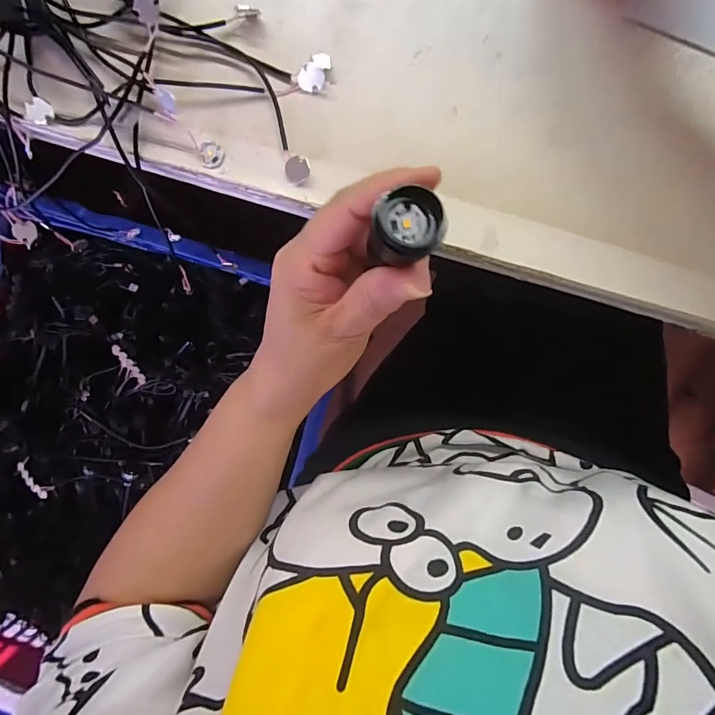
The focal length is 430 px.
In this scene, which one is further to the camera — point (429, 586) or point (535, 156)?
point (535, 156)

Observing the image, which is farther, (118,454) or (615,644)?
(118,454)

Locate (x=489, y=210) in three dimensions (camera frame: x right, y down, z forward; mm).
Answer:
(74, -84, 247)

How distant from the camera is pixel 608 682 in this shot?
17.6 centimetres

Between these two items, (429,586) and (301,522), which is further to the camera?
(301,522)

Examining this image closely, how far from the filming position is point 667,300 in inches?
9.94

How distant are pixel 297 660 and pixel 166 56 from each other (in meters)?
0.319

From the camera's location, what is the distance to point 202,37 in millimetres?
240

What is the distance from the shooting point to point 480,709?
176mm

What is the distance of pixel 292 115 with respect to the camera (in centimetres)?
24.4

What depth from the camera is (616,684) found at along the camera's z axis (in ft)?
0.574

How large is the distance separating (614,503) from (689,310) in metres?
0.117

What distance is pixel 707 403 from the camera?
91.8 centimetres

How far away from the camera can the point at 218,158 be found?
24.7 centimetres

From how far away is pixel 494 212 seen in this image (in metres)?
0.247

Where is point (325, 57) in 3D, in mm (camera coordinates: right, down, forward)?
(-19, -171, 237)

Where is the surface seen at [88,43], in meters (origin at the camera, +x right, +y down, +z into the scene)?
(-0.161, -0.188, 0.241)

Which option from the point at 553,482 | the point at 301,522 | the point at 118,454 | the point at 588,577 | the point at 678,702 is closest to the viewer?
the point at 678,702

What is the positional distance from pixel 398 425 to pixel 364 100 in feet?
1.103

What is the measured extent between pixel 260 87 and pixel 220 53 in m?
0.032

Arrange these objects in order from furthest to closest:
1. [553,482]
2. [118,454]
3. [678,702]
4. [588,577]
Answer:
[118,454], [553,482], [588,577], [678,702]

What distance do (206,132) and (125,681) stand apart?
0.290 meters

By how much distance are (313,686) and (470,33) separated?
0.325 m
